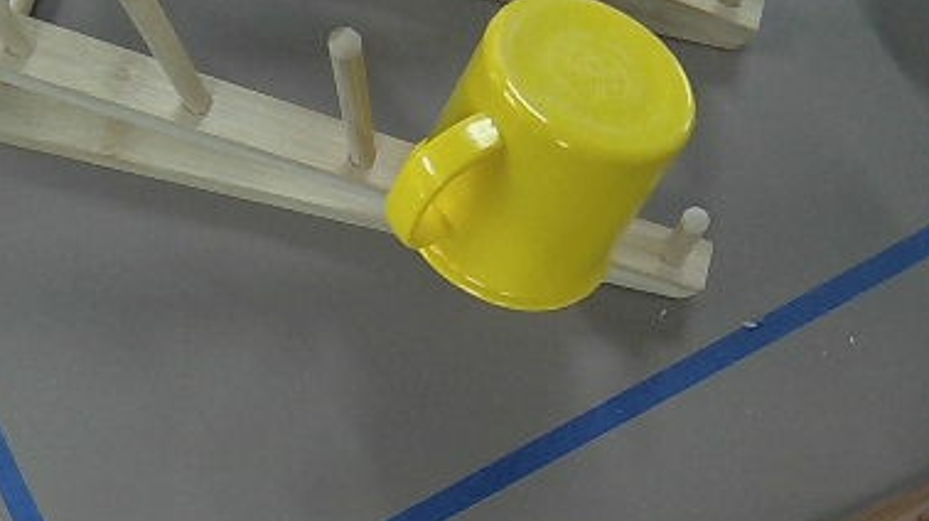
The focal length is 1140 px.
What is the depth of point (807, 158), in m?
0.425
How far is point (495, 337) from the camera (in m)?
0.418
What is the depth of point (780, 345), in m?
0.412
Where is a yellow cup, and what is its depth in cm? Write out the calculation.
Location: (564, 119)
Edges: (464, 289), (627, 17)
Span in pixels = sqrt((627 - 464)^2 + (289 - 17)^2) = 317 px
Physical span: about 9.4 cm
Depth = focal length * physical span / span in pixels = 1140 * 9.4 / 317 = 33.8 cm
